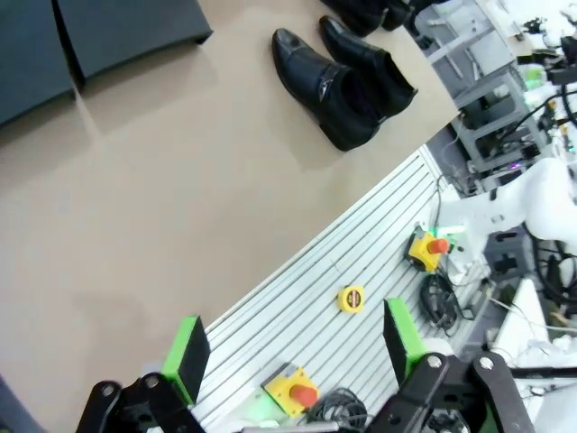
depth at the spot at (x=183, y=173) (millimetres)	447
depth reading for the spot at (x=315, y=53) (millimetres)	549
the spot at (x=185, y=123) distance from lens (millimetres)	462
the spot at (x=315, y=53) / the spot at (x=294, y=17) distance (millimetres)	161
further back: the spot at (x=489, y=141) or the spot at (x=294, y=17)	spot at (x=489, y=141)
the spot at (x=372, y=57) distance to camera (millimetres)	590
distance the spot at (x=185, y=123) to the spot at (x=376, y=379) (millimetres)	681
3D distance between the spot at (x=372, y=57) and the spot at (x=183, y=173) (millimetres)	436
